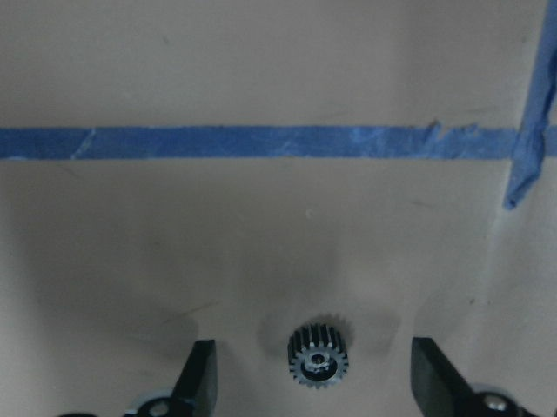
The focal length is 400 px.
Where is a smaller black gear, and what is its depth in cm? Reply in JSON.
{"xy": [318, 356], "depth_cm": 15.0}
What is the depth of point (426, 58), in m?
0.117
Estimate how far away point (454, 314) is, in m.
0.150
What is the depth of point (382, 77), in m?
0.119
